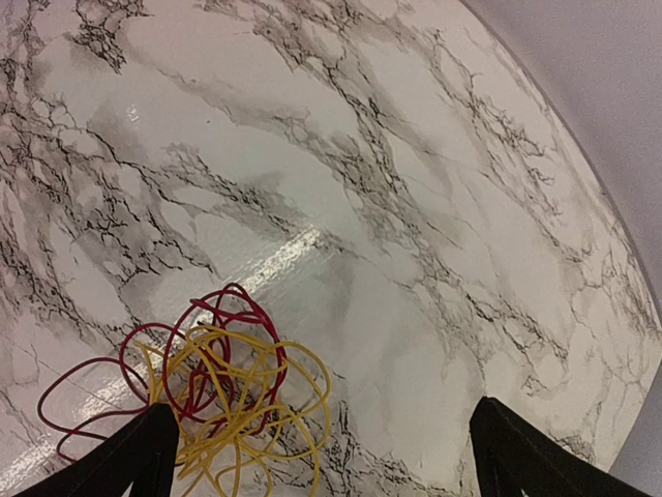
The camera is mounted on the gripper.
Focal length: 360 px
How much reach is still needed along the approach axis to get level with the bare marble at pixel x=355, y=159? 6.4 inches.
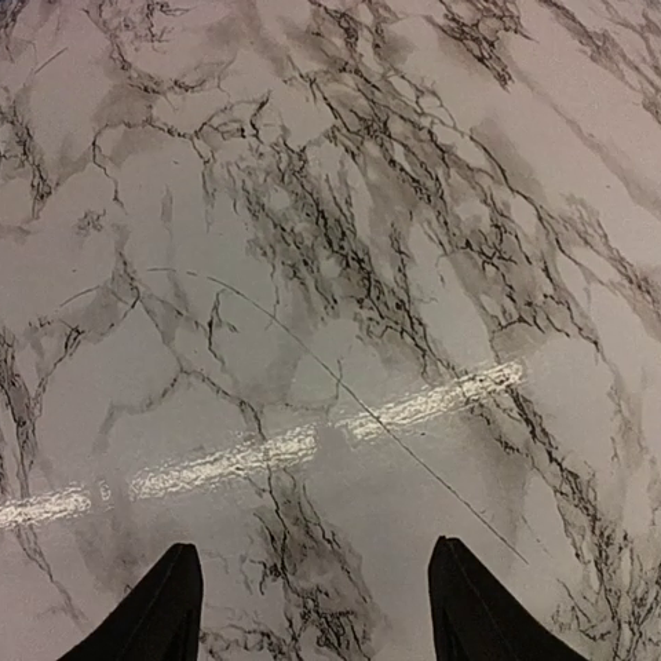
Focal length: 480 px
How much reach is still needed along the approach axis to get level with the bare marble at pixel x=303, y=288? 5.1 inches.
